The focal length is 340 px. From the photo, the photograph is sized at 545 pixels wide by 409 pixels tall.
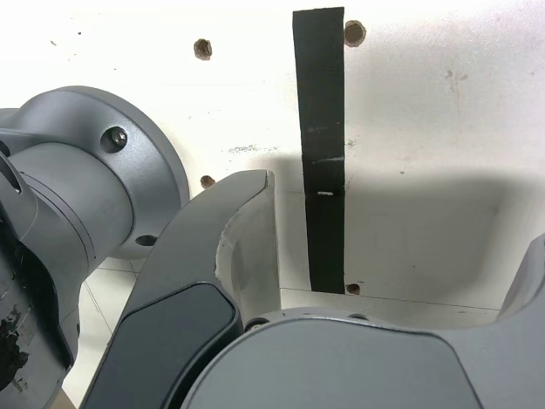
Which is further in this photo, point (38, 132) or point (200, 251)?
point (38, 132)

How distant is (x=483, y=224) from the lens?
16.1cm

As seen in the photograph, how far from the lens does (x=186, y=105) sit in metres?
0.164

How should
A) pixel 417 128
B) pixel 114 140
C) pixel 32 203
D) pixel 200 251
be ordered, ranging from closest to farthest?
pixel 200 251
pixel 32 203
pixel 417 128
pixel 114 140

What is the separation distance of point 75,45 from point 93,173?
0.063m

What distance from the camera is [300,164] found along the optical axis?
6.55 inches

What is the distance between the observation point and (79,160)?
0.520 ft

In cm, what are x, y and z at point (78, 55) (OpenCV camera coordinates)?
(-9.4, -7.2, 16.3)

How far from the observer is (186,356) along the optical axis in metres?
0.061

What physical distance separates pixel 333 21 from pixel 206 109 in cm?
6.9

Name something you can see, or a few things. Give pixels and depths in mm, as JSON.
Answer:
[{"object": "thin black tape strip", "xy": [319, 152], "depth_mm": 161}]

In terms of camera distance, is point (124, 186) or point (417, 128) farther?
point (124, 186)

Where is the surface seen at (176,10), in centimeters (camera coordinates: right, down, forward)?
(-4.1, -8.2, 14.3)

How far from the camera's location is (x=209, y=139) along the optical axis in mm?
171

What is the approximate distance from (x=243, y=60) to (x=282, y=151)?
0.145 feet

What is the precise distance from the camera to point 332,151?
159 mm

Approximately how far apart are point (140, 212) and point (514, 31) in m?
0.178

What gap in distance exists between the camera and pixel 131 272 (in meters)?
0.240
